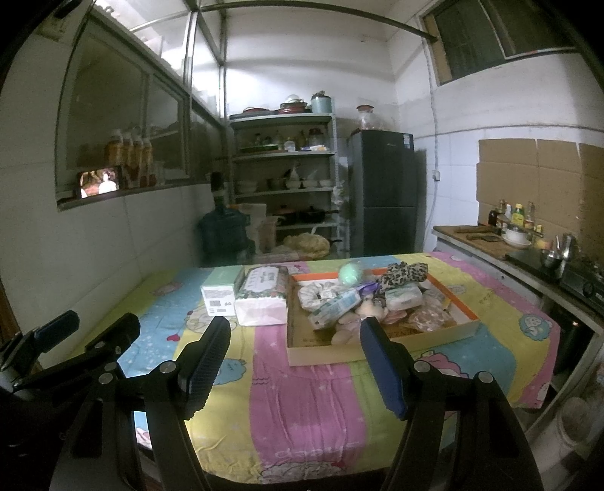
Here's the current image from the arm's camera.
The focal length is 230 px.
Operator: Give an estimate of the distance between the surface at column 274, row 127 and the surface at column 214, row 223.
Robot: roughly 1587 mm
Operator: What's the 3D distance the surface at column 260, row 183 to the surface at column 345, row 311?
Robot: roughly 2130 mm
Operator: checking depth order, the surface at column 171, row 285 or the surface at column 458, row 304 nearer the camera?
Robot: the surface at column 458, row 304
Operator: In this picture, how far from the camera is the surface at column 214, row 223?
Robot: roughly 1132 mm
Operator: What depth does the camera see the surface at column 274, row 127 at?
Robot: roughly 2169 mm
